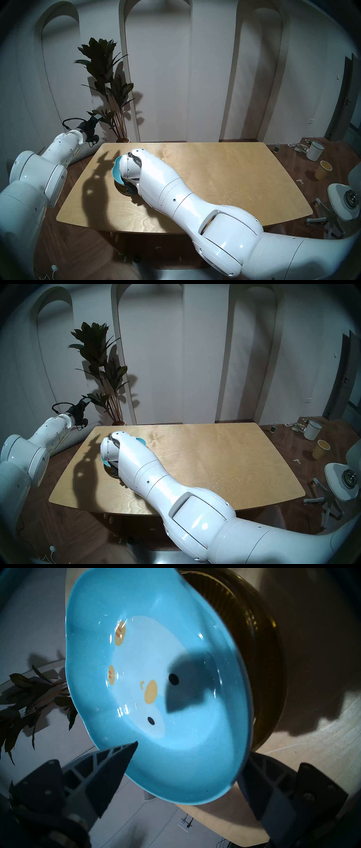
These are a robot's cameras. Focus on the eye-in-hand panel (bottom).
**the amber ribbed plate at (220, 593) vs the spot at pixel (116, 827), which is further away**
the spot at pixel (116, 827)

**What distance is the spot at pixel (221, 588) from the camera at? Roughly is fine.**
86mm

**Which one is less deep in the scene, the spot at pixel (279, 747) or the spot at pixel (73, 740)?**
the spot at pixel (279, 747)

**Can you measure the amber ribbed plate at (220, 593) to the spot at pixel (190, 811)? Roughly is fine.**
412mm

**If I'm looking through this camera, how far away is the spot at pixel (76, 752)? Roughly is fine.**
1655mm

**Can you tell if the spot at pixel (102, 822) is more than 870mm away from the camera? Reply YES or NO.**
YES

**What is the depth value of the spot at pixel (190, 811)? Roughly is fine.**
316mm

